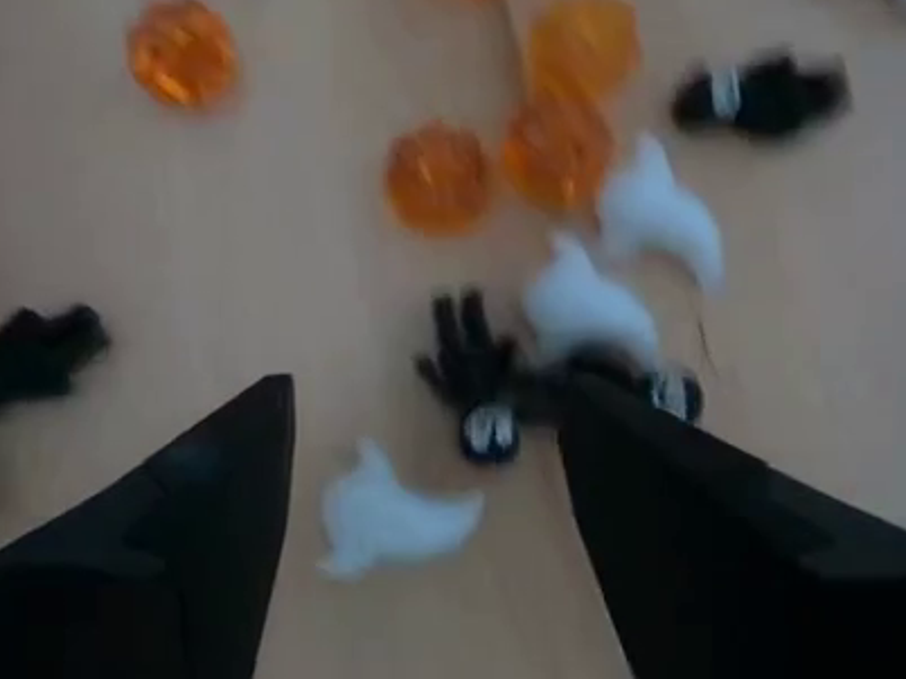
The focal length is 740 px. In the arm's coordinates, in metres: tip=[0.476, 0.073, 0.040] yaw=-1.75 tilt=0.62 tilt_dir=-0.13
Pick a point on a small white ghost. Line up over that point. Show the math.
Small white ghost: pixel (393, 524)
Spot straight below the gripper: (414, 419)
Offset right in the picture ≈ -0.006 m
Offset up in the picture ≈ -0.019 m
Picture right, in the arm's axes = (cos(yaw), sin(yaw)) = (cos(-1.75), sin(-1.75)) = (-0.178, -0.984)
Picture up, in the arm's axes = (-sin(yaw), cos(yaw)) = (0.984, -0.178)
Move = offset right · picture right + offset up · picture up = -0.006 · (-0.178, -0.984) + (-0.019) · (0.984, -0.178) = (-0.018, 0.009) m
Goal = tip + move = (0.476, 0.073) + (-0.018, 0.009) = (0.458, 0.082) m
Distance to move = √((-0.018)² + 0.009²) = 0.02012 m
Lined up to begin with (within 0.02 m)? 0.02012 ≥ 0.02, so no
